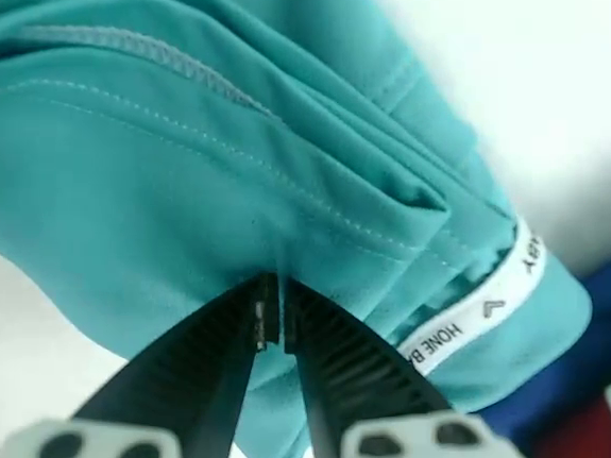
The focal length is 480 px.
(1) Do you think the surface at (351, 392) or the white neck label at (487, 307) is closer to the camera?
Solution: The surface at (351, 392).
